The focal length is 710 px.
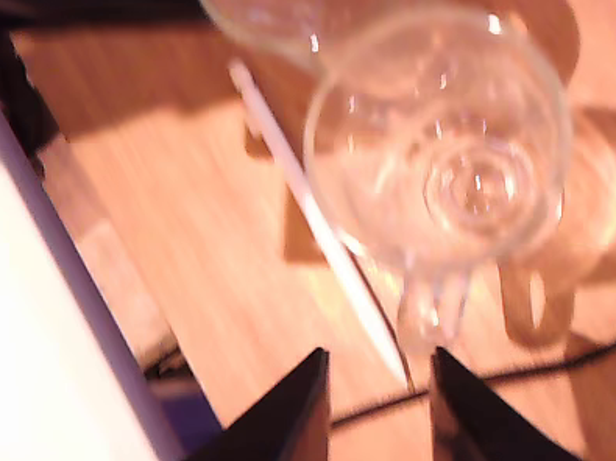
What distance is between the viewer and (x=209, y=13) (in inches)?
7.99

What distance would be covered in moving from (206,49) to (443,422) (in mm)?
237

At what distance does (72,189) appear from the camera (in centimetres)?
33.7

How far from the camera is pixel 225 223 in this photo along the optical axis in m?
0.304

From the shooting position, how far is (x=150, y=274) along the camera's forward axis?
313 millimetres

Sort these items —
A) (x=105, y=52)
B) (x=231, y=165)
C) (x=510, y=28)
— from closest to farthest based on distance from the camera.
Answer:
(x=510, y=28)
(x=231, y=165)
(x=105, y=52)

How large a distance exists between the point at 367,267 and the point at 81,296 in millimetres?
138

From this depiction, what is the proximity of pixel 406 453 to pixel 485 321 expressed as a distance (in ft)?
0.193

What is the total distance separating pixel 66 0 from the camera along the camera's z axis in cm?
17.2

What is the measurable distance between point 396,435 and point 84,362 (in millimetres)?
143

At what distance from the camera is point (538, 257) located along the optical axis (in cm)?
25.7

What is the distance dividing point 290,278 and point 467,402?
7.41 inches

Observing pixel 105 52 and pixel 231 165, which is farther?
pixel 105 52

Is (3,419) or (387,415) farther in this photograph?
(3,419)

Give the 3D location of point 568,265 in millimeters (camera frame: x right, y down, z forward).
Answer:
(95, 13, 253)

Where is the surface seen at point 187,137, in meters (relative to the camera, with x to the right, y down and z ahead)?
(-0.052, -0.040, 0.313)

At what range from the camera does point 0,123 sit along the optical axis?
358 millimetres

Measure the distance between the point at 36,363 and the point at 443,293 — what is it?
186 millimetres

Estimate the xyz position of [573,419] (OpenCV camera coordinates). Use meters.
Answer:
(0.095, 0.068, 0.248)

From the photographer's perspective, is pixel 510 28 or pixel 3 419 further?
pixel 3 419

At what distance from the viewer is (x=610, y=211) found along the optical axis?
0.249m

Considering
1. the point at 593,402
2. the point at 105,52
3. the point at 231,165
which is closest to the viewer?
the point at 593,402

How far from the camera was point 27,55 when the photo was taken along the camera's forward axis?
0.346m
